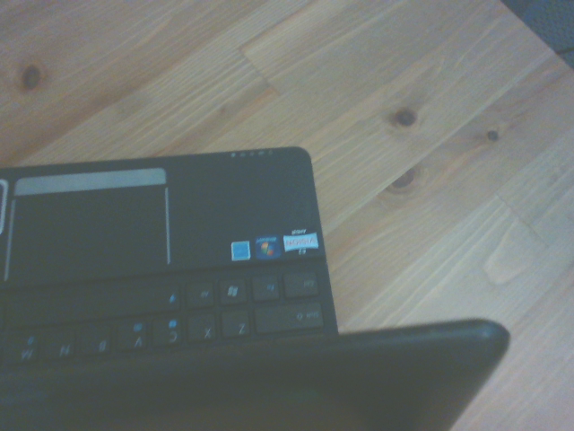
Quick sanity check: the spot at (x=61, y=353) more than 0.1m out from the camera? Yes
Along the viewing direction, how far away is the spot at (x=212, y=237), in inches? About 11.9in
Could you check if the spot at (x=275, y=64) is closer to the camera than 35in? Yes
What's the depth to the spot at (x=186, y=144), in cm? About 34.3cm
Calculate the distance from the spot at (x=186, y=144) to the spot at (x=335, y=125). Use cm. About 9.7cm
